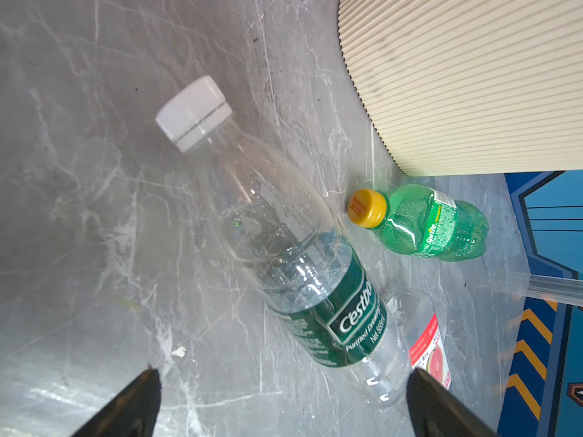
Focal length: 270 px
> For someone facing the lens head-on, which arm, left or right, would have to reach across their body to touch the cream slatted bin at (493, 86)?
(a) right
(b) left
a
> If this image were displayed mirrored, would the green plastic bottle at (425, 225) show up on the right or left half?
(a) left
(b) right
a
